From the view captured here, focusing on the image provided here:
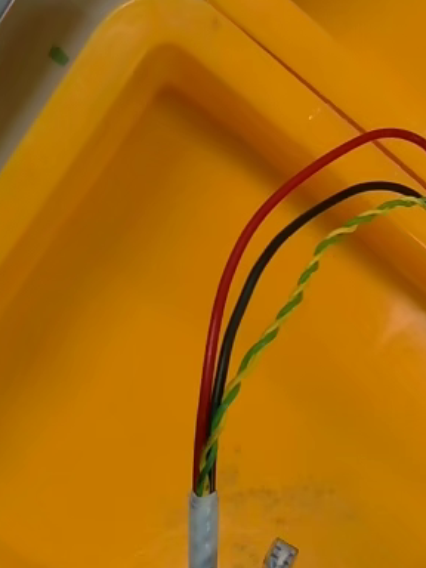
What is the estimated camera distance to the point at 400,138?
189mm

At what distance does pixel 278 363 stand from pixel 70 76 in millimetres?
155

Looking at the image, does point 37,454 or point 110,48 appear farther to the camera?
point 37,454

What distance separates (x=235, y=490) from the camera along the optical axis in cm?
28.4

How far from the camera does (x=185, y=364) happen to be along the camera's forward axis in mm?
269

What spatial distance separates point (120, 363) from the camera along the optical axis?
267 mm

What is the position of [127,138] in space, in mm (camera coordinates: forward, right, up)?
(246, -36, 61)

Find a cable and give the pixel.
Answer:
[250, 280]

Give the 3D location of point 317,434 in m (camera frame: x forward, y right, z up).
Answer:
(0.280, 0.050, -0.073)

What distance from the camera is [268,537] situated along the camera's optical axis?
291mm

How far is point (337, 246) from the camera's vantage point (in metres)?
0.261

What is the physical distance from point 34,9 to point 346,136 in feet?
0.456

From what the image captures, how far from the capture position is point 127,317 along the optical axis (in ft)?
0.861

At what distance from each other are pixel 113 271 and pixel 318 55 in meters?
0.125

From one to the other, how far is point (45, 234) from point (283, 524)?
0.599 ft

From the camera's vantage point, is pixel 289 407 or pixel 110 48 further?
pixel 289 407

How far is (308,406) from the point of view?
0.276 metres

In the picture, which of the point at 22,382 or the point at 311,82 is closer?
the point at 311,82
